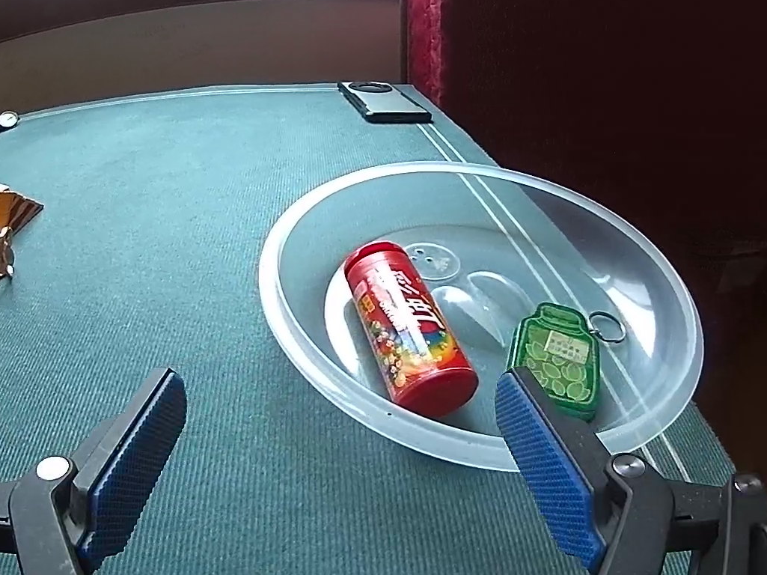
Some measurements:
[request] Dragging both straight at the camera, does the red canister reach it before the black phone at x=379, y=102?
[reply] Yes
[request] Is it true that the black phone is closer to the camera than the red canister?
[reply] No
